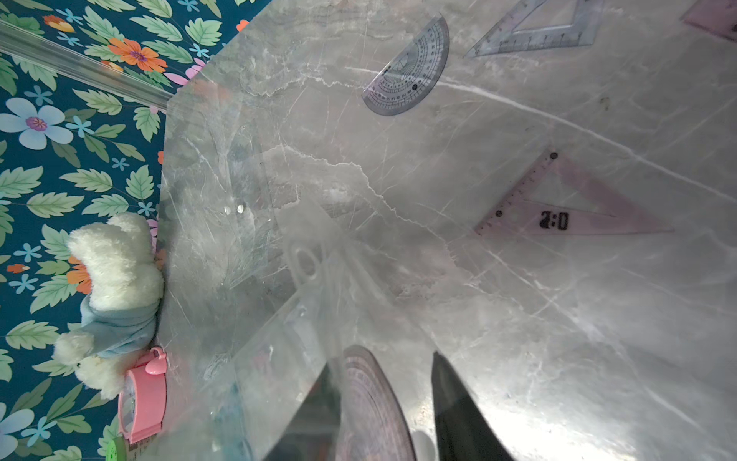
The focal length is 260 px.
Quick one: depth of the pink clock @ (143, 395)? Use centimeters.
about 45.1 cm

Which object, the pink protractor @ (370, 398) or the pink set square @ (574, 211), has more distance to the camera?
the pink protractor

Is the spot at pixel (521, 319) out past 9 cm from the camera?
yes

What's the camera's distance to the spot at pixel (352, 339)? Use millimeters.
about 253 mm

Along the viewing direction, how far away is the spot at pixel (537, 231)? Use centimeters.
about 17.6 cm

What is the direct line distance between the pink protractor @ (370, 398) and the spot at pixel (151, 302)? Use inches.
about 19.8 in

